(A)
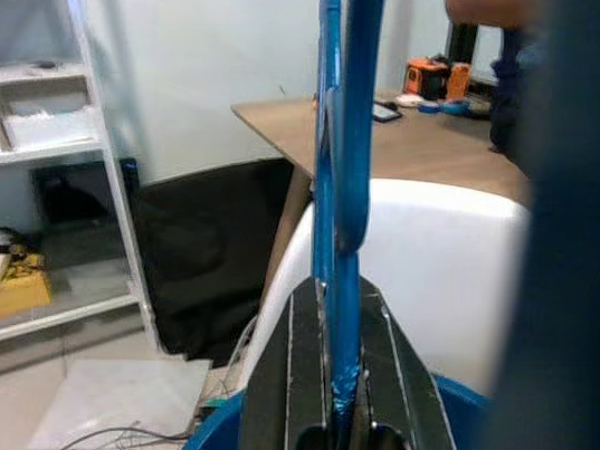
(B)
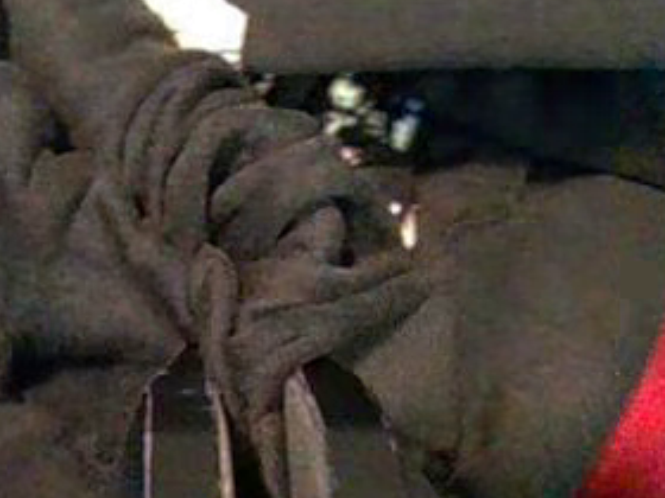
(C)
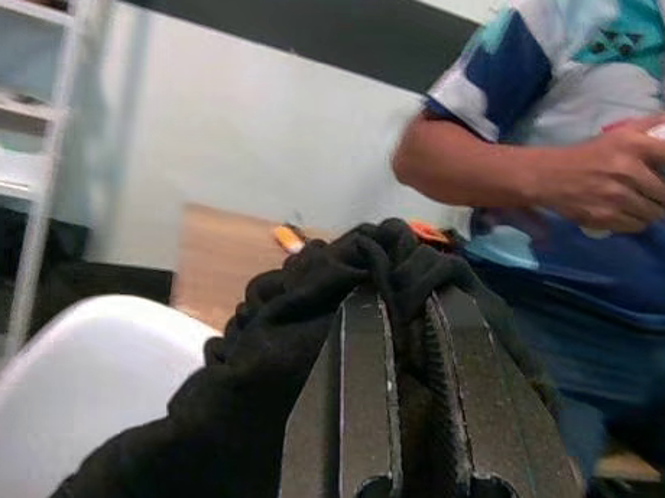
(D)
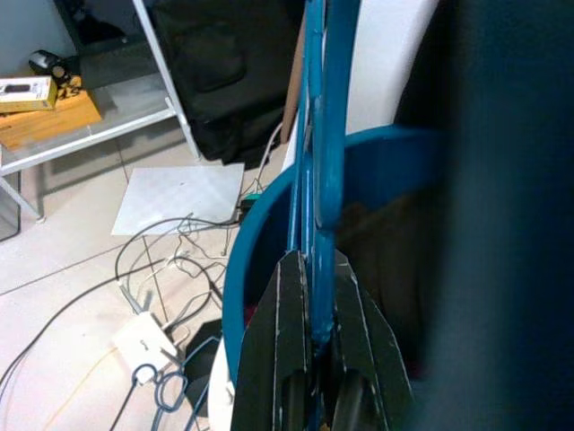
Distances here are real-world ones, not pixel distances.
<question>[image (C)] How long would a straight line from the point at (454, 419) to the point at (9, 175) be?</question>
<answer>Roughly 49.5 inches.</answer>
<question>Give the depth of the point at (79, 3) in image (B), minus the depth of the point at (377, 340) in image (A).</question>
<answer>2.5 inches.</answer>
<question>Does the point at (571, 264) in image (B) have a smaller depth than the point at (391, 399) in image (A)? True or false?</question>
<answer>False.</answer>
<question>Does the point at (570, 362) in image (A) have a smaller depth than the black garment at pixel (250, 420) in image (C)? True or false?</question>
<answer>True.</answer>
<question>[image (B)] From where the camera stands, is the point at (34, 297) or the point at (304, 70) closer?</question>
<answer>The point at (34, 297).</answer>
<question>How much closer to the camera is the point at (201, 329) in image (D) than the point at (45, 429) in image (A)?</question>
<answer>6.6 inches.</answer>
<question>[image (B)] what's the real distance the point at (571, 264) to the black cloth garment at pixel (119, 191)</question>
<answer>Roughly 2.6 inches.</answer>
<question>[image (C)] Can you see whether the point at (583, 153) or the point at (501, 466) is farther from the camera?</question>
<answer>The point at (583, 153).</answer>
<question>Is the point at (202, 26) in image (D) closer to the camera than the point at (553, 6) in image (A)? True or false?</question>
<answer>False.</answer>
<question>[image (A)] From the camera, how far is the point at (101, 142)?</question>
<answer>Roughly 39.8 inches.</answer>
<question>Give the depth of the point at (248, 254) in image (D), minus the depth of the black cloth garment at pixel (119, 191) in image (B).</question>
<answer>5.2 inches.</answer>
